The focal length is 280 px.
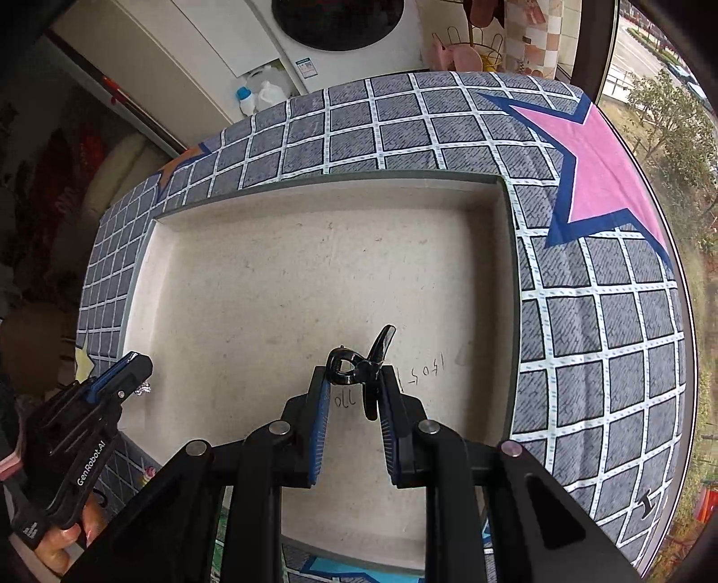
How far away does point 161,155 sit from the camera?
94.4cm

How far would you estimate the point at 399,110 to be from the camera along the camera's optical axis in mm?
191

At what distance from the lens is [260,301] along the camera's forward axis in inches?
7.07

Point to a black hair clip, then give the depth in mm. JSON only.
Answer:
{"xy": [359, 367], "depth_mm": 119}

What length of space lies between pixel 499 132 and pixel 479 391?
18.7 cm

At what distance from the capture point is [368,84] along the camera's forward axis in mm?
206

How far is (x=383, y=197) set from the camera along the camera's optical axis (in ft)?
0.523

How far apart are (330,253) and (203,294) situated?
0.112 meters

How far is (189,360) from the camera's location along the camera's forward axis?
0.189m

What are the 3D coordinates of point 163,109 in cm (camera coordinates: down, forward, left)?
(-73.0, 64.1, 69.8)

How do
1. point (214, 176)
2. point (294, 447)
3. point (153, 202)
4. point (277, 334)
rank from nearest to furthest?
point (294, 447)
point (277, 334)
point (214, 176)
point (153, 202)

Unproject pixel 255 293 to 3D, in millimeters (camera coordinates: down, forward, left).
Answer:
(-9, 183, 66)

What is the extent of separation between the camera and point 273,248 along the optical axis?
0.187 meters

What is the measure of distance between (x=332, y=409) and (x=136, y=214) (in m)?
0.386

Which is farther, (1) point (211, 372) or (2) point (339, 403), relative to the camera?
(1) point (211, 372)

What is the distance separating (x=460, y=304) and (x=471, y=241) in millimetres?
39

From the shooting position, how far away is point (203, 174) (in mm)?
249

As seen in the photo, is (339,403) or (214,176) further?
(214,176)
